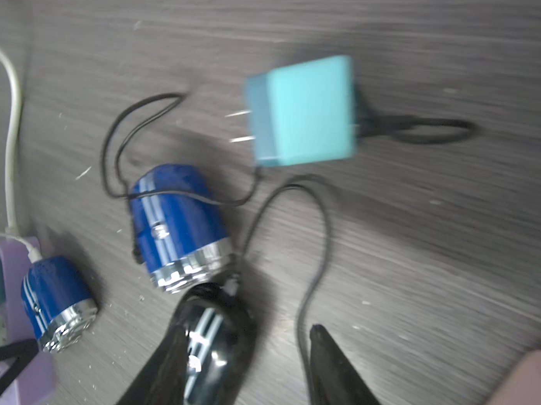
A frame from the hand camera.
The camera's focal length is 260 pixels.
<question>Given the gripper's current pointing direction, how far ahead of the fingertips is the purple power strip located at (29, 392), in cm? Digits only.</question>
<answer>7.7</answer>
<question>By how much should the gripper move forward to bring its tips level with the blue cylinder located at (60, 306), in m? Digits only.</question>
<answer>0.087</answer>
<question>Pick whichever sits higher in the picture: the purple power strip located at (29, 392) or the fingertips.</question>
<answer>the fingertips</answer>
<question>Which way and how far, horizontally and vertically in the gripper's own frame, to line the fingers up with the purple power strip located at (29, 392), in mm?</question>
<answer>left: 219, then down: 188</answer>
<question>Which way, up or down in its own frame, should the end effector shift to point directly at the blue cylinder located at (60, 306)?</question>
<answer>down</answer>
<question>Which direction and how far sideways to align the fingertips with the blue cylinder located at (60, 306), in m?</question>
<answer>left: 0.162</answer>
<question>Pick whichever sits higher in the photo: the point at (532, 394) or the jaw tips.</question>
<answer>the jaw tips</answer>
